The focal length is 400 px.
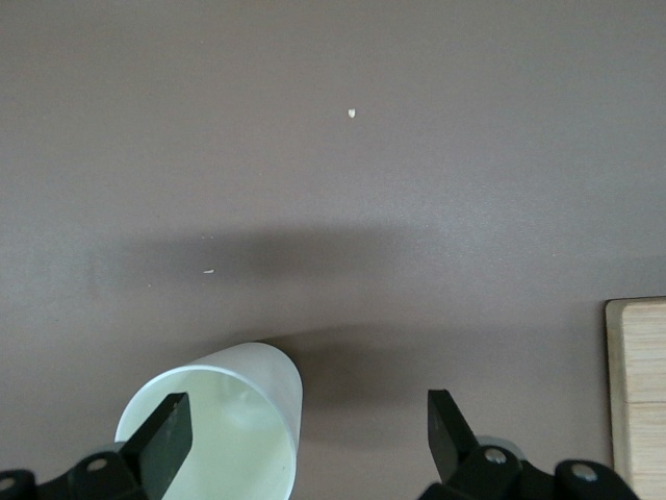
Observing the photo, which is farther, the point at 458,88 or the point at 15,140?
the point at 15,140

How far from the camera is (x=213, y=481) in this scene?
0.20 metres

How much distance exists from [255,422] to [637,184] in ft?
0.85

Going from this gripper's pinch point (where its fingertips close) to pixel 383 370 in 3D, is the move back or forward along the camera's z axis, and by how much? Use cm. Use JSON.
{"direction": "forward", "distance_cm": 7.2}

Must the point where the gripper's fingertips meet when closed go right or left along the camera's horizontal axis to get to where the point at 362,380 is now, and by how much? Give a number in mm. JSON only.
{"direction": "right", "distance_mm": 27}

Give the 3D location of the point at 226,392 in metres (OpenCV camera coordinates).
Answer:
(-0.066, 0.085, 0.243)

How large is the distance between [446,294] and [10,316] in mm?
272

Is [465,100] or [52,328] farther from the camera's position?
[52,328]

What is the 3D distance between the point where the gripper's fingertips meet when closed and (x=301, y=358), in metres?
0.08

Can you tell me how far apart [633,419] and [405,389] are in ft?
0.39

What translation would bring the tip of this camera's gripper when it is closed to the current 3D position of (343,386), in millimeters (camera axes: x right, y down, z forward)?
(16, 20, 74)

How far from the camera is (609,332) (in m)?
0.22

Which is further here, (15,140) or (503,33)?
(15,140)

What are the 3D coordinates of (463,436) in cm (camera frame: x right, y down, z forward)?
(3.7, 5.3, 11.5)

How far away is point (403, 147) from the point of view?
23.3cm

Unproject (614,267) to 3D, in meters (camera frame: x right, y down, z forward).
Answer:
(0.157, 0.009, 0.225)

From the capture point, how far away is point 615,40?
0.22 metres

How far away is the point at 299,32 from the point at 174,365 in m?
0.21

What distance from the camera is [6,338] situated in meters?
0.25

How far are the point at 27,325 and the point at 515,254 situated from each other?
0.991 feet

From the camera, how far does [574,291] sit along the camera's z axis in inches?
8.94

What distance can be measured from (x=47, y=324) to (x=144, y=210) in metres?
0.10

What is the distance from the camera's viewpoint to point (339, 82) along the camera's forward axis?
0.24 meters

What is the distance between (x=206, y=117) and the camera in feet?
0.80

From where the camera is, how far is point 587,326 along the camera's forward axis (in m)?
0.23
